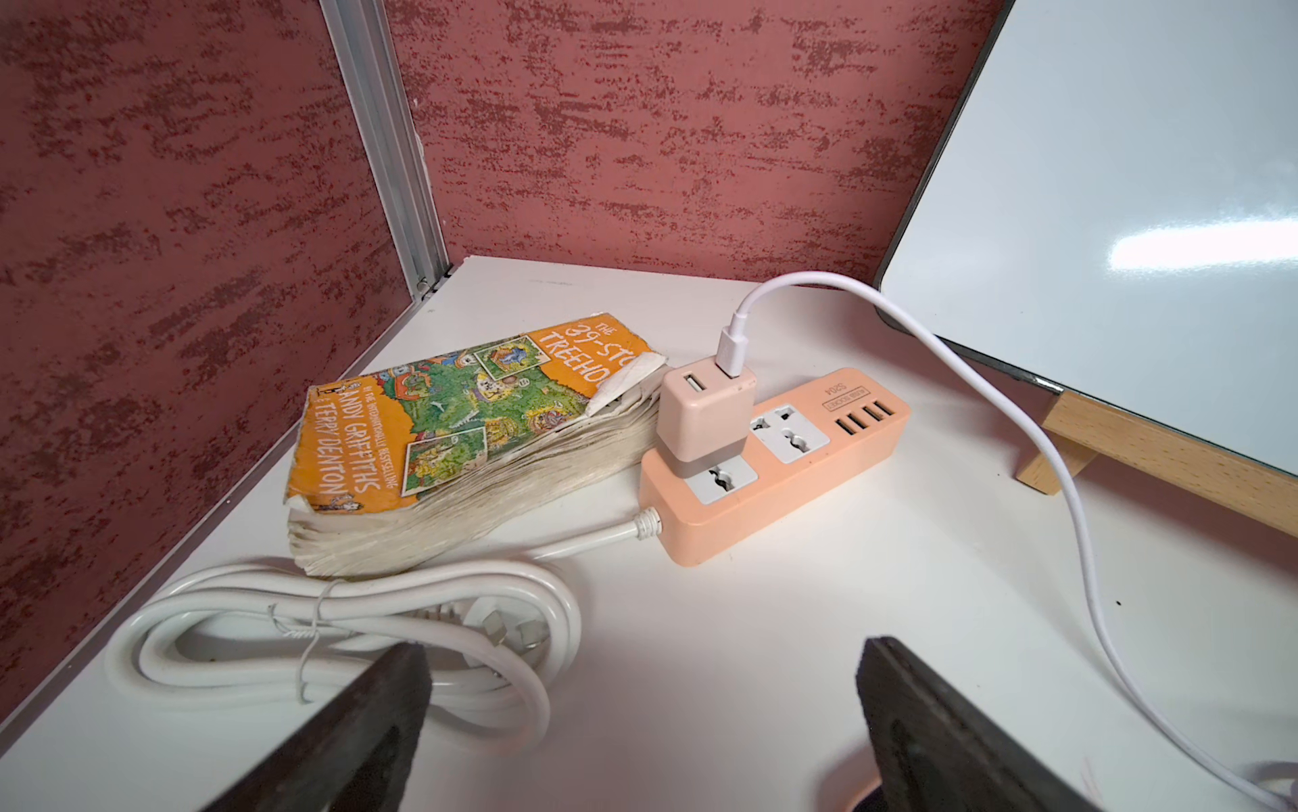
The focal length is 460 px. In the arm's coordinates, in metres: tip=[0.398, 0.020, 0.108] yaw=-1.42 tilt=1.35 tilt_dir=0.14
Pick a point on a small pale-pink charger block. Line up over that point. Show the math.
Small pale-pink charger block: pixel (704, 421)
Spot straight below the gripper: (632, 795)
Error right in the picture: about 0.029 m
Error up in the picture: about 0.109 m
Picture right, in the arm's axes = (cos(yaw), sin(yaw)) = (cos(-1.42), sin(-1.42)) = (0.150, -0.989)
Picture up, in the arm's axes = (-sin(yaw), cos(yaw)) = (0.989, 0.150)
Move = error right * picture right + error up * picture up = 0.029 * (0.150, -0.989) + 0.109 * (0.989, 0.150) = (0.112, -0.012) m
New position = tip + move = (0.398, 0.020) + (0.112, -0.012) = (0.510, 0.008) m
Length of the move = sqrt(0.112^2 + (-0.012)^2) = 0.113 m
Lined up to begin with (within 0.02 m)? 0.113 >= 0.02, so no
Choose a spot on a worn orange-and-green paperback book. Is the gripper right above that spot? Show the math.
Worn orange-and-green paperback book: pixel (436, 430)
Spot straight below the gripper: (632, 795)
Error right in the picture: about -0.107 m
Error up in the picture: about 0.138 m
Picture right, in the arm's axes = (cos(yaw), sin(yaw)) = (cos(-1.42), sin(-1.42)) = (0.150, -0.989)
Picture up, in the arm's axes = (-sin(yaw), cos(yaw)) = (0.989, 0.150)
Move = error right * picture right + error up * picture up = -0.107 * (0.150, -0.989) + 0.138 * (0.989, 0.150) = (0.120, 0.127) m
New position = tip + move = (0.398, 0.020) + (0.120, 0.127) = (0.518, 0.147) m
Length of the move = sqrt(0.120^2 + 0.127^2) = 0.175 m
Lined up (within 0.02 m)? 0.175 >= 0.02, so no
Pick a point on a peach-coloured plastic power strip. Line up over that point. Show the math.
Peach-coloured plastic power strip: pixel (794, 463)
Spot straight below the gripper: (632, 795)
Error right in the picture: about 0.080 m
Error up in the picture: about 0.119 m
Picture right, in the arm's axes = (cos(yaw), sin(yaw)) = (cos(-1.42), sin(-1.42)) = (0.150, -0.989)
Picture up, in the arm's axes = (-sin(yaw), cos(yaw)) = (0.989, 0.150)
Move = error right * picture right + error up * picture up = 0.080 * (0.150, -0.989) + 0.119 * (0.989, 0.150) = (0.130, -0.061) m
New position = tip + move = (0.398, 0.020) + (0.130, -0.061) = (0.528, -0.041) m
Length of the move = sqrt(0.130^2 + (-0.061)^2) = 0.144 m
Lined up to begin with (within 0.02 m)? 0.144 >= 0.02, so no
